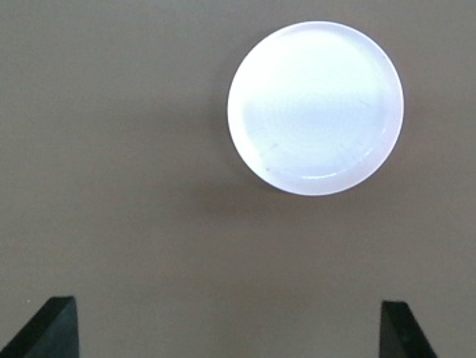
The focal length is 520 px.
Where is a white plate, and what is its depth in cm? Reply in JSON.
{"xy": [315, 95], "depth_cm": 55.3}
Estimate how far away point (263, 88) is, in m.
0.55
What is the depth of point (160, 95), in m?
0.55
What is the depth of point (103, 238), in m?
0.58
